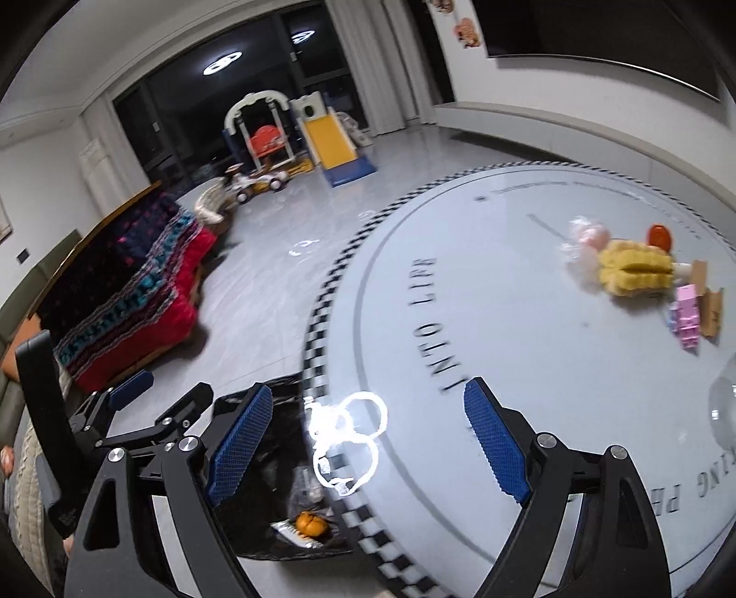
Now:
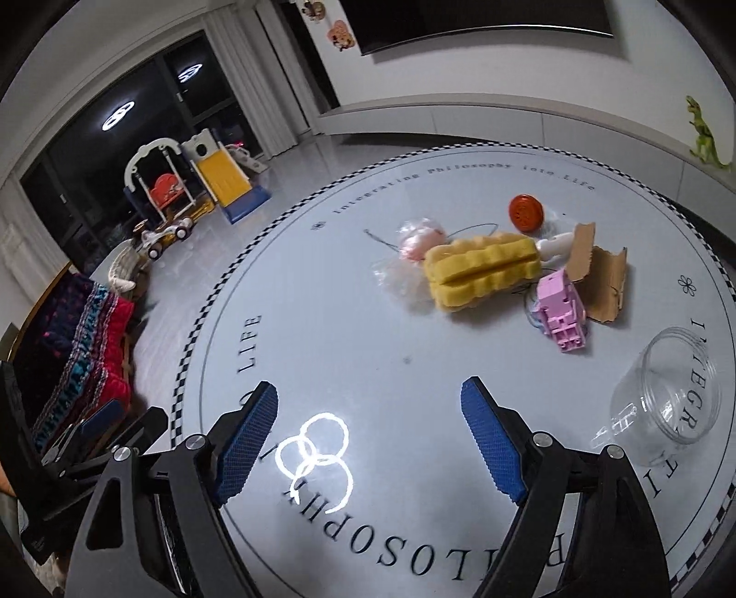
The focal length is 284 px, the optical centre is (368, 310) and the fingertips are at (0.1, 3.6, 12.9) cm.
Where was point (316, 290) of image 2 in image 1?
[492, 251]
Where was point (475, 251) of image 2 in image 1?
[643, 252]
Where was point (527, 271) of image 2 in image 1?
[666, 281]
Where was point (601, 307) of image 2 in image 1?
[705, 324]
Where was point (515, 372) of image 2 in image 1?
[655, 354]
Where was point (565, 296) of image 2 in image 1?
[694, 303]
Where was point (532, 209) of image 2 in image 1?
[666, 238]
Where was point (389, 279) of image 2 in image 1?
[574, 256]
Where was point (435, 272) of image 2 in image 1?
[616, 259]
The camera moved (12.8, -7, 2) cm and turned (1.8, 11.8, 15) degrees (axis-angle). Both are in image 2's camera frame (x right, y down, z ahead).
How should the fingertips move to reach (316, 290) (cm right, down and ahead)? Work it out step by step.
Match in image 1: (492, 251)
Lens distortion: too large to triangulate
Estimated depth ≈ 33.8 cm
Right of the camera = (x - centre x) · depth / focal length = (316 - 368) · 33.8 / 284 = -6.2 cm
Down from the camera = (y - centre y) · depth / focal length = (290 - 310) · 33.8 / 284 = -2.4 cm
From the fingertips = (right, down, depth) - fingertips = (-6.2, -2.4, 33.8) - (0.1, 3.6, 12.9) = (-6.3, -6.0, 20.9) cm
If I closed now, would that point be between the fingertips? no
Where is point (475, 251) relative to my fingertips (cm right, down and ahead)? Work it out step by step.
Match in image 1: (643, 252)
Lens distortion: too large to triangulate
Estimated depth ≈ 21.4 cm
Right of the camera ≈ 8.6 cm
Down from the camera ≈ -4.8 cm
From the fingertips = (right, down, depth) - fingertips = (8.6, -4.8, 21.4) - (0.1, 3.6, 12.9) = (8.5, -8.4, 8.5) cm
If I closed now, would that point be between the fingertips? no
